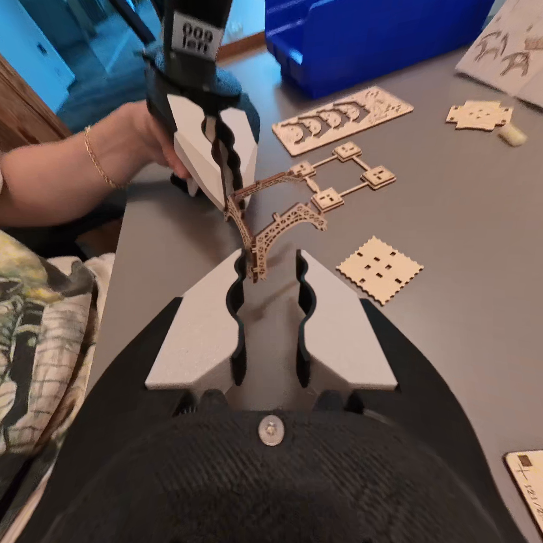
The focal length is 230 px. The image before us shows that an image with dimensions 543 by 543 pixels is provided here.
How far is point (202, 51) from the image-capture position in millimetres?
205

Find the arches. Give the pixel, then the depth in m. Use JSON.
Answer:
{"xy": [282, 223], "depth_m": 0.137}

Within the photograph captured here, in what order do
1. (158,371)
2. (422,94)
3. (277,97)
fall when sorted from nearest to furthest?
1. (158,371)
2. (422,94)
3. (277,97)

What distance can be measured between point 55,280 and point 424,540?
32.9cm

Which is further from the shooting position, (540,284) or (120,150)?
(120,150)

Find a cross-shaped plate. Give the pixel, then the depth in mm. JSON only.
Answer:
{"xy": [479, 117], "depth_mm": 253}

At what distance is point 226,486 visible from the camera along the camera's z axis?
0.042 m

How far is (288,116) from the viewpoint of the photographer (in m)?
0.348

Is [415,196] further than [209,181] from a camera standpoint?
Yes

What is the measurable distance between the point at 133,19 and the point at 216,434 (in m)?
1.433

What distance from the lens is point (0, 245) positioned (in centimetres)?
21.8

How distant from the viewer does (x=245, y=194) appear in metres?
0.157

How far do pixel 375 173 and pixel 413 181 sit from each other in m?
0.036

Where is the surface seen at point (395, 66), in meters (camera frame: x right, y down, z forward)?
(0.189, -0.313, 0.347)

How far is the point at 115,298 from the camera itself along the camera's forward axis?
22.5cm

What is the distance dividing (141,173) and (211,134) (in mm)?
193

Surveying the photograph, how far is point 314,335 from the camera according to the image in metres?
0.076

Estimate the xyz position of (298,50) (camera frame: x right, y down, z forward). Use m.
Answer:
(0.052, -0.430, 0.443)

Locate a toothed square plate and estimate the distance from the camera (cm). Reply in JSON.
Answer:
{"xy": [379, 269], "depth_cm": 18.2}

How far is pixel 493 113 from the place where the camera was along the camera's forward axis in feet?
0.823
